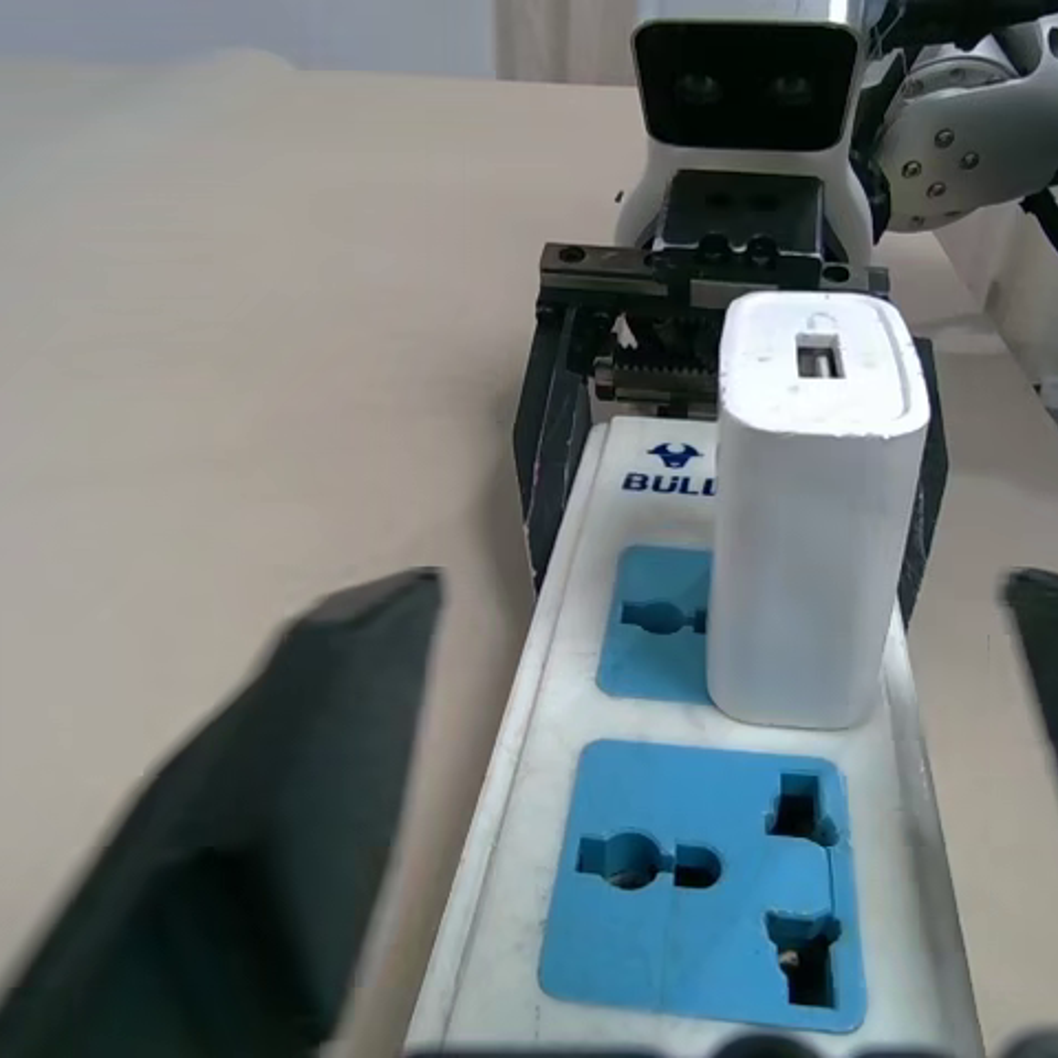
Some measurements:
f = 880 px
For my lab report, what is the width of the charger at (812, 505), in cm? 2.3
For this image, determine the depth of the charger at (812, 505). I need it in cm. 10.1
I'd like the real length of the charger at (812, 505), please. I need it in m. 0.061
